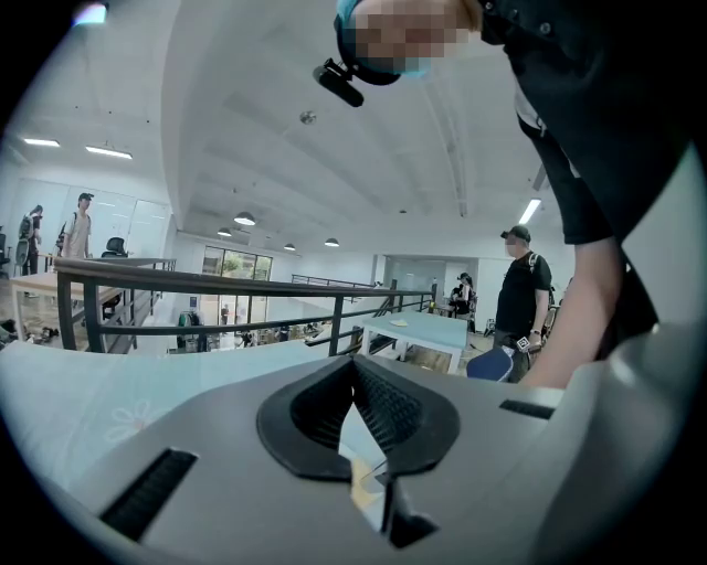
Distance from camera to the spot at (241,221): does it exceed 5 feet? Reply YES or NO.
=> YES
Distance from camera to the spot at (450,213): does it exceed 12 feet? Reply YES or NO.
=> YES
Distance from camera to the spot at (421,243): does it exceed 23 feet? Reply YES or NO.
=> NO
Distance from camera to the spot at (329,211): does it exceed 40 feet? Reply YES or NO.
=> NO
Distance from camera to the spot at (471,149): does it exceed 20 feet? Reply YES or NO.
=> NO
